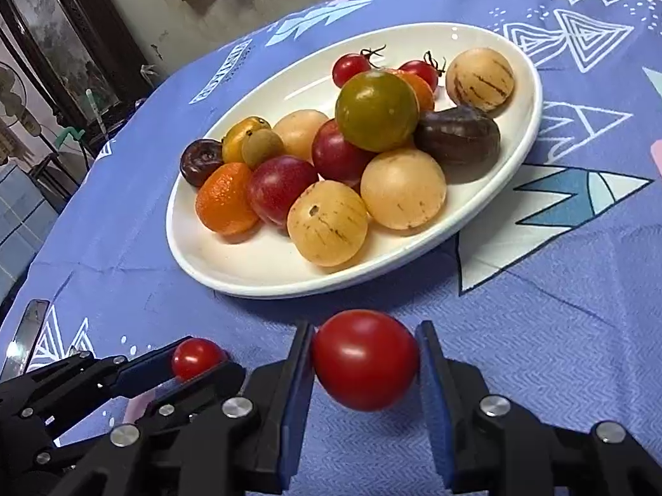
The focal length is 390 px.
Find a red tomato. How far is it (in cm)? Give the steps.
Location: (364, 351)
Edge pixels: (316, 333), (410, 384)
Span in the image = √((410 - 316)² + (384 - 333)²) = 107 px
Physical span ≈ 3.1 cm
Distance from the camera = focal length × physical span / span in the image = 390 × 3.1 / 107 = 11.3 cm
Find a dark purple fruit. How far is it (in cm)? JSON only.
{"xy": [201, 156], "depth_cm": 26.4}
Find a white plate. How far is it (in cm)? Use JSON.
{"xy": [264, 265], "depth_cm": 21.3}
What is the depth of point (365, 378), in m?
0.102
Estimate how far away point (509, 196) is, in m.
0.187
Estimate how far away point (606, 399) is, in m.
0.111
